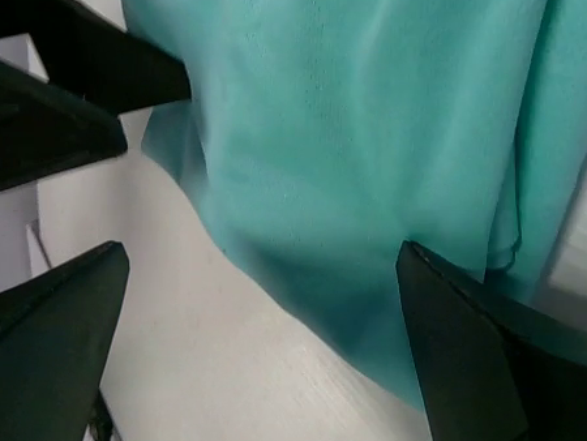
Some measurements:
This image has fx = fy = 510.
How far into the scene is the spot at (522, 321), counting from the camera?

about 8.9 cm

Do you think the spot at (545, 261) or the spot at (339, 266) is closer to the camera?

the spot at (545, 261)

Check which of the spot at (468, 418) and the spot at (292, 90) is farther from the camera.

the spot at (292, 90)

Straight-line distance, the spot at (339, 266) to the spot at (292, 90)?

about 5.9 cm

